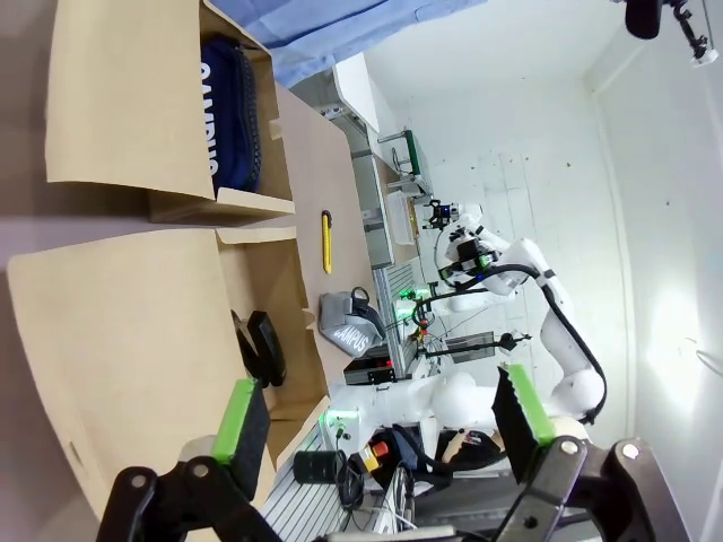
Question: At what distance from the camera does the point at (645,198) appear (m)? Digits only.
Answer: 2.50

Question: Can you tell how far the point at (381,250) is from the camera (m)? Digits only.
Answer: 2.61

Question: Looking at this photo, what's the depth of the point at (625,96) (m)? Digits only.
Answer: 2.40

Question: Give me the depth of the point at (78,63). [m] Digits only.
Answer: 0.20

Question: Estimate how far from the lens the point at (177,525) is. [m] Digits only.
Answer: 0.08

